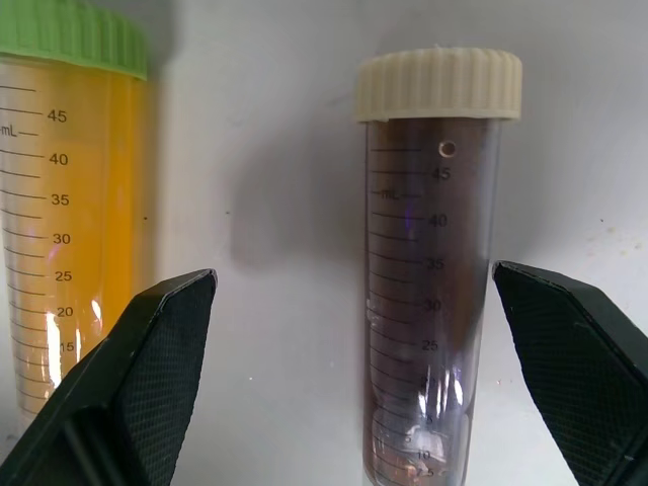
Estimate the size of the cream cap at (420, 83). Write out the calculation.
Actual size ≈ 3.2 cm
Edge pixels: (357, 85), (520, 82)
Apparent size = sqrt((520 - 357)^2 + (85 - 82)^2) = 163 px
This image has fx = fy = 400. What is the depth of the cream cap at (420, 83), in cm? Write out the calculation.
Distance = focal length * actual size / apparent size = 400 * 3.2 / 163 = 7.9 cm
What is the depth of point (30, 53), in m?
0.081
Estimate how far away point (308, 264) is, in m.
0.112
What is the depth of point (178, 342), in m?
0.075
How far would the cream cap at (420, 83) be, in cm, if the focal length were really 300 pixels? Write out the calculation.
Distance = focal length * actual size / apparent size = 300 * 3.2 / 163 = 5.9 cm
